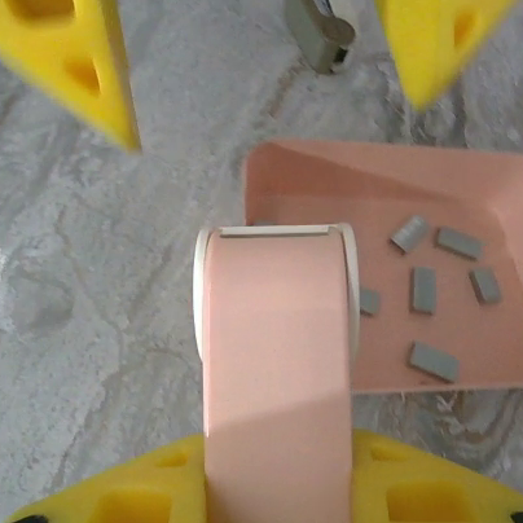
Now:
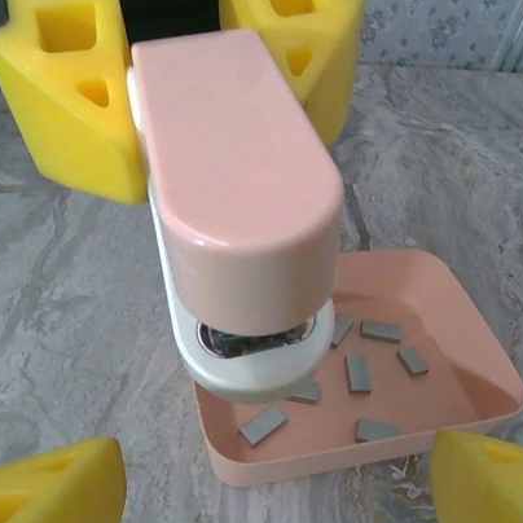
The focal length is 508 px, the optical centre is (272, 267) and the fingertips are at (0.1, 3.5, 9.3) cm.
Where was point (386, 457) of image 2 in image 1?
[435, 389]
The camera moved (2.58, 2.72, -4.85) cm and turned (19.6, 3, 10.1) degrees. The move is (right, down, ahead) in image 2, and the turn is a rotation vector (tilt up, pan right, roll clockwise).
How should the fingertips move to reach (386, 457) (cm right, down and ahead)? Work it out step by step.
In image 1: (435, 389)
Lens distortion: small
Without the rotation = (435, 389) rotated by (-19.6, -3, -10.1) degrees = (465, 558)
Disparity in y = 558 − 457 = 101 px
Pixels from centre = 558 − 267 = 291 px
Depth = (focal length × move down − pixels from centre × move ahead) / disparity = (508 × 2.72 − 291 × (-4.85)) / 101 = (1381.76 − (-1411.35)) / 101 = 2793.11 / 101 = 27.7 cm
Right of the camera = (x − centre x) × depth / focal length = (386 − 272) × 27.7 / 508 = 6.2 cm
Down from the camera = (y − centre y) × depth / focal length = (457 − 267) × 27.7 / 508 = 10.4 cm
Offset = (right, down, depth) − fingertips = (6.2, 10.4, 27.7) − (0.1, 3.5, 9.3) = (6.1, 6.9, 18.4) cm
If I closed now, would that point be between the fingertips? no
